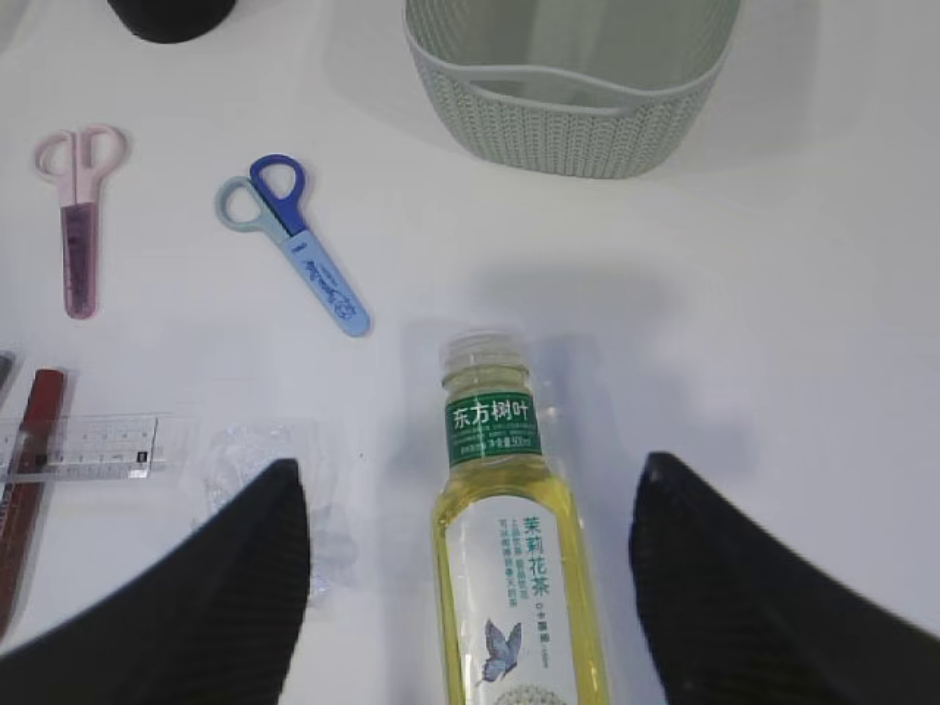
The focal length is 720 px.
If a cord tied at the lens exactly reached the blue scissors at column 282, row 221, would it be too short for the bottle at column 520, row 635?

no

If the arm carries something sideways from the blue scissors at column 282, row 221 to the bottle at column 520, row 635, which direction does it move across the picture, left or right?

right

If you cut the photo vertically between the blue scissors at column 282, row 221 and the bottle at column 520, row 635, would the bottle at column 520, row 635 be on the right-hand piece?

yes

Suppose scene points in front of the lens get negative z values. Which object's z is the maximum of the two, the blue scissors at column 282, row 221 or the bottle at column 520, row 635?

the bottle

